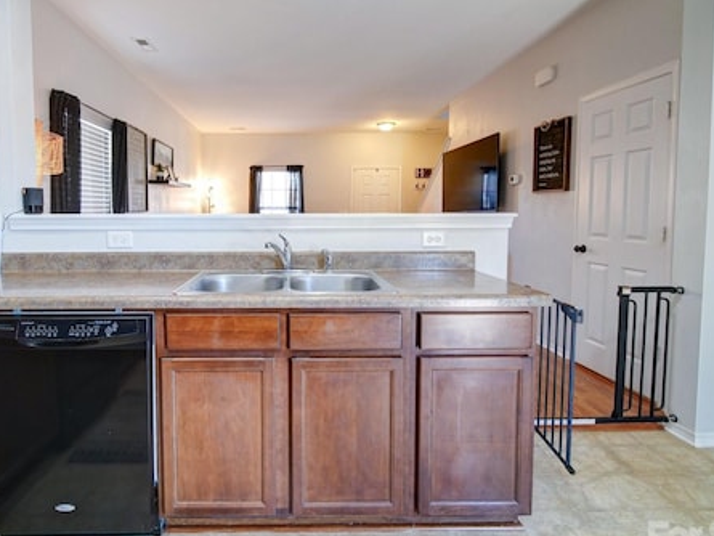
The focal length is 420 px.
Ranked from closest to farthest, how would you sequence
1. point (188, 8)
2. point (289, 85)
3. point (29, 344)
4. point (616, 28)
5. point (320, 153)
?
point (29, 344) < point (188, 8) < point (616, 28) < point (289, 85) < point (320, 153)

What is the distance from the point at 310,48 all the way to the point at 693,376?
3.38 m

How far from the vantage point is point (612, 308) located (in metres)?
3.31

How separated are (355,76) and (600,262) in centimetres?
281

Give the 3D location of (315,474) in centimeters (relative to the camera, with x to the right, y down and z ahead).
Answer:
(-17, 76, 164)

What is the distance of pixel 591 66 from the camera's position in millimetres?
3359

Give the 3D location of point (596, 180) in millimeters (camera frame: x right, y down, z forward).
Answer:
(1758, -684, 3401)

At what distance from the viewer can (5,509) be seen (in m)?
1.46

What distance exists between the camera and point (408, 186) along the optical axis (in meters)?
7.85

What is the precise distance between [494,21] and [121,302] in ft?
10.7

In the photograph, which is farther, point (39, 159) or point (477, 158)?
point (477, 158)

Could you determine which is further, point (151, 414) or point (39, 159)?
point (39, 159)

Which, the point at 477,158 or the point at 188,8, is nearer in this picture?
the point at 188,8

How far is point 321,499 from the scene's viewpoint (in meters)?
1.65

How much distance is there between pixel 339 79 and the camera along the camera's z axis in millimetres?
4382

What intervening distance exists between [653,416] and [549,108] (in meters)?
2.53

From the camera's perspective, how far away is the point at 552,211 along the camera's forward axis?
393 centimetres

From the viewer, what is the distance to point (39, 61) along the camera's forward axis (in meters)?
2.30

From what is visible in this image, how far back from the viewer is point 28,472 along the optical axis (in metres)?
1.45

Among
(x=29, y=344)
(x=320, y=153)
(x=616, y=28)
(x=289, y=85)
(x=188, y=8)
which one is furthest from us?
(x=320, y=153)

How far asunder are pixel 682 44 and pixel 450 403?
232cm

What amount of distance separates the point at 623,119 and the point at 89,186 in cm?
397

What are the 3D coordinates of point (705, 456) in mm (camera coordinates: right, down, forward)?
(1677, 904, 2437)
